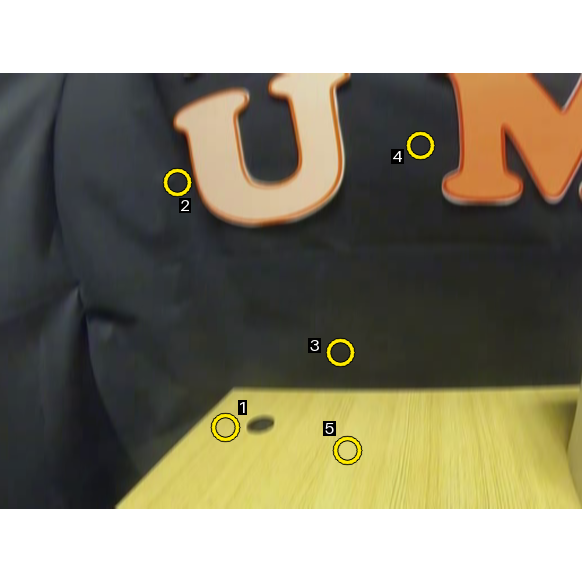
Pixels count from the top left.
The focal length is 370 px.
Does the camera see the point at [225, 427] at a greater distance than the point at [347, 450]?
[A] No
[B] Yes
[B] Yes

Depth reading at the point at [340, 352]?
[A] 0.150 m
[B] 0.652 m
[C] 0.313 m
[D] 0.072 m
[B] 0.652 m

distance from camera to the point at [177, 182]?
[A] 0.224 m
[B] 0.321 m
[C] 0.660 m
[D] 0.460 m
[C] 0.660 m

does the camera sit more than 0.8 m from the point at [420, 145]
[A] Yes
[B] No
[B] No

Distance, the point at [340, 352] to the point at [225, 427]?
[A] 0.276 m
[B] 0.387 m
[A] 0.276 m

